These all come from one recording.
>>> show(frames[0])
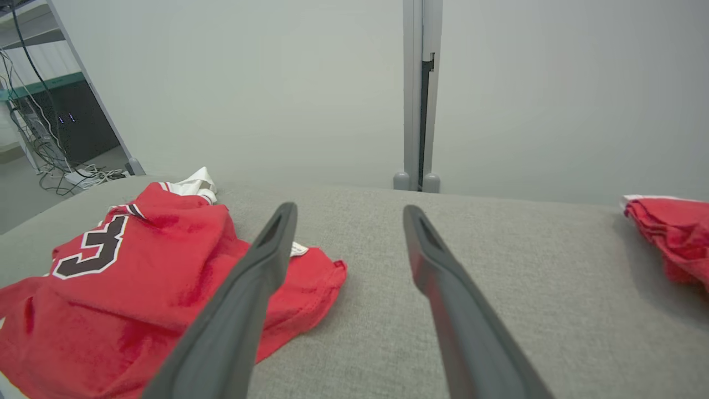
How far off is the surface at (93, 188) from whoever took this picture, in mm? 508 mm.
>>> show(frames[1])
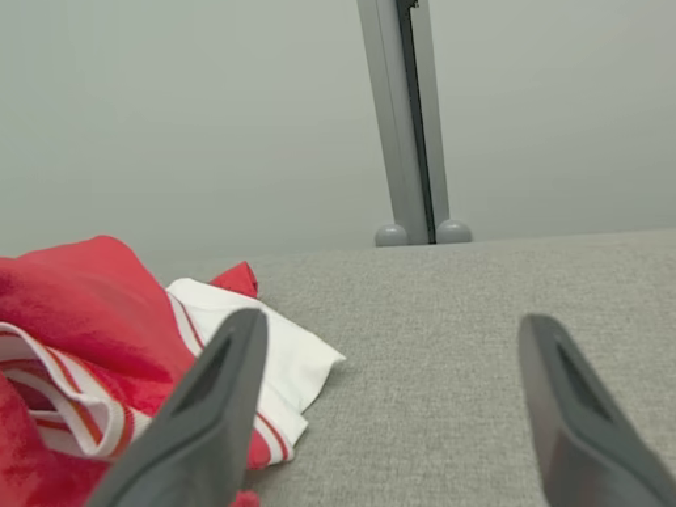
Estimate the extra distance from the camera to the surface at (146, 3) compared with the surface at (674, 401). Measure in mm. 418 mm.
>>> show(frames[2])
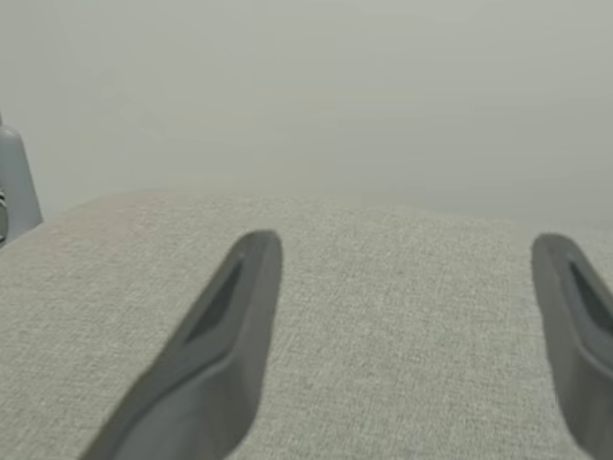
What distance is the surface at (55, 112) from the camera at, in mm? 864 mm.
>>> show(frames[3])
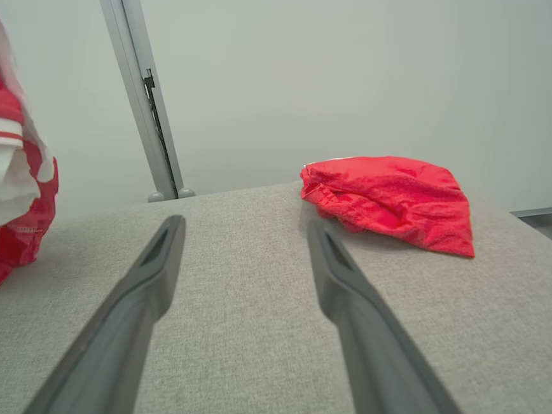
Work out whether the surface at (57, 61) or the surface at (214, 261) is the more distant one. The surface at (57, 61).
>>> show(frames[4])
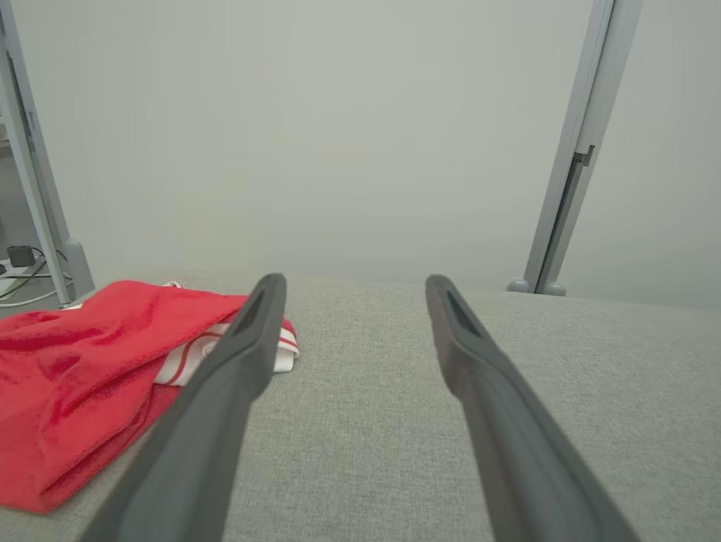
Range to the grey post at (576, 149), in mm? 605 mm.
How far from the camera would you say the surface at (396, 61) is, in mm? 568 mm.
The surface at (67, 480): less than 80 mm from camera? No.
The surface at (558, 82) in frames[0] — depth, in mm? 454 mm.
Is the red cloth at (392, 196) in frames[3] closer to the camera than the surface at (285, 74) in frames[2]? Yes.
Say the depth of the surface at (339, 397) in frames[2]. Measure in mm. 272 mm.
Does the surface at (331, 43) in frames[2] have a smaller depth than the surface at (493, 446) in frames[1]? No.
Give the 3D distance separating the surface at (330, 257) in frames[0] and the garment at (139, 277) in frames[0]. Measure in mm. 151 mm.
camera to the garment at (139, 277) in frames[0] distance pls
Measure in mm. 192 mm.
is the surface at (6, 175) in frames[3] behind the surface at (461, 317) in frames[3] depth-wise No.
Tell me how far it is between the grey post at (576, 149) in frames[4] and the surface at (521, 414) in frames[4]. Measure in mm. 676 mm.
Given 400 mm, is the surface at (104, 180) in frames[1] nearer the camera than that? No.
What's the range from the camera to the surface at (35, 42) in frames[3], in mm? 502 mm.
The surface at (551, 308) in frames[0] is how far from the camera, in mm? 197 mm.
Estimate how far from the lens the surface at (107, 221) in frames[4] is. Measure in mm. 767 mm.
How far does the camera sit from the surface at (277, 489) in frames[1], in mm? 239 mm.
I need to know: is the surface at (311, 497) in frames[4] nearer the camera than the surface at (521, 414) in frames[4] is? No.
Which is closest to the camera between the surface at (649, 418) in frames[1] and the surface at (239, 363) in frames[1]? The surface at (239, 363) in frames[1].
